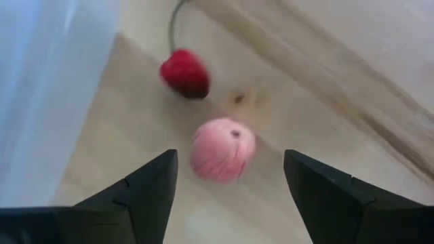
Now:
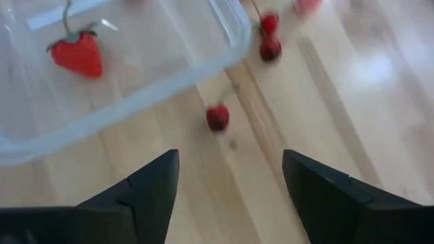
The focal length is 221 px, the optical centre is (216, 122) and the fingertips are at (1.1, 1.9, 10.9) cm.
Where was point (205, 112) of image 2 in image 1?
[161, 73]
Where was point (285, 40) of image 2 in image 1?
out of view
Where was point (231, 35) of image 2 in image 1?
out of view
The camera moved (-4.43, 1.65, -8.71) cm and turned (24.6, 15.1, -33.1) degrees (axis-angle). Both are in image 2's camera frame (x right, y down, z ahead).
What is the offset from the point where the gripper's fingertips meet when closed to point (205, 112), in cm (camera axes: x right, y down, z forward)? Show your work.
In image 1: (161, 73)
Lens distortion: small
Corrected for the turn = (161, 73) rotated by (-24.6, -15.1, 33.1) degrees = (111, 123)
Shift in x = 111 − 205 = -94 px
Pixels from centre = 111 − 216 = -105 px
Depth = (focal length × move right − pixels from centre × move ahead) / shift = (221 × (-4.43) − (-105) × (-8.71)) / (-94) = (-979.03 − 914.55) / (-94) = -1893.58 / (-94) = 20.1 cm
Right of the camera = (x − centre x) × depth / focal length = (205 − 216) × 20.1 / 221 = -1.0 cm
Down from the camera = (y − centre y) × depth / focal length = (112 − 122) × 20.1 / 221 = -0.9 cm
Offset = (right, down, depth) − fingertips = (-1.0, -0.9, 20.1) − (1.1, 1.9, 10.9) = (-2.1, -2.8, 9.2) cm
Between the fingers? no
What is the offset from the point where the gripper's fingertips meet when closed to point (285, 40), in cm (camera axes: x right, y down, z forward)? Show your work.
In image 1: out of view, so can't triangulate
Depth ≈ 22.5 cm
Right of the camera = (x − centre x) × depth / focal length = (285 − 216) × 22.5 / 221 = 7.0 cm
Down from the camera = (y − centre y) × depth / focal length = (40 − 122) × 22.5 / 221 = -8.3 cm
Offset = (right, down, depth) − fingertips = (7.0, -8.3, 22.5) − (1.1, 1.9, 10.9) = (5.9, -10.2, 11.6) cm
Between the fingers? no
